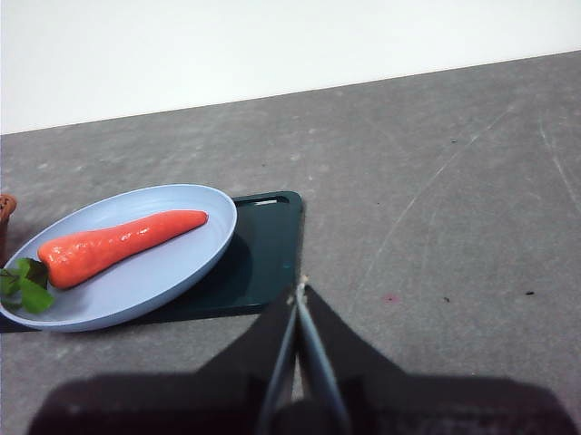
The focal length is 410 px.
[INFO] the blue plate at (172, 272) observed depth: 34.0 centimetres
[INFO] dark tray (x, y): (262, 253)
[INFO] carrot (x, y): (117, 246)
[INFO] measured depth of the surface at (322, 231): 36.6 centimetres
